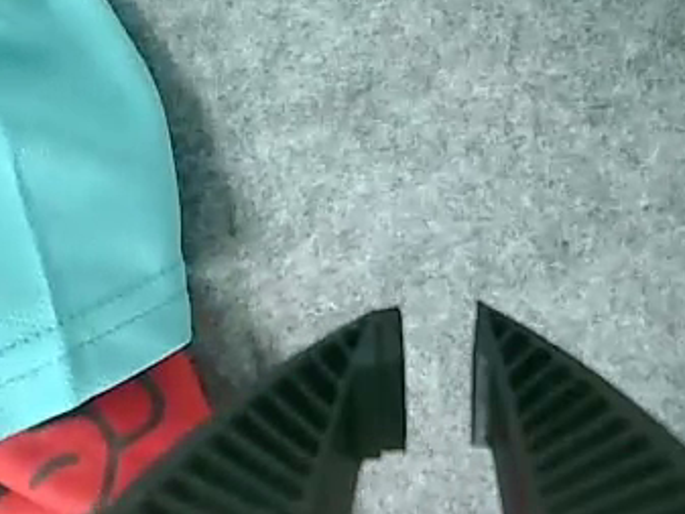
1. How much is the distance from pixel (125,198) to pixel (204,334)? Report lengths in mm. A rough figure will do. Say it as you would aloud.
Fifty-seven millimetres
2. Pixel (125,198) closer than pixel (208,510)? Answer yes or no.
No
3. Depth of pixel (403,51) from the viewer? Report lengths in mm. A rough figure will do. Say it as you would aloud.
Two hundred thirty millimetres
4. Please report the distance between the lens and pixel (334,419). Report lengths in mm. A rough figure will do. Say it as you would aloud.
One hundred eleven millimetres
